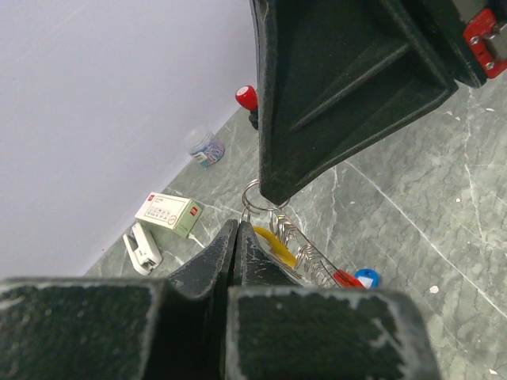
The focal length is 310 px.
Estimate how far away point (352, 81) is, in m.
0.105
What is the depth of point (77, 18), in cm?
46.9
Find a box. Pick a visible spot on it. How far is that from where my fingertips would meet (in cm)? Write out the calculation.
Where the fingertips would meet: at (255, 231), depth ≈ 14.9 cm
Box: at (177, 214), depth ≈ 48.6 cm
Forward = object depth − fingertip depth = 48.6 − 14.9 = 33.7 cm
Right of the fingertips ≈ -11.9 cm
Down from the fingertips ≈ 1.6 cm
Straight-line distance = √(forward² + right² + down²) = √(33.7² + (-11.9)² + 1.6²) = 35.8 cm
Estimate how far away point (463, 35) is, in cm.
8.3
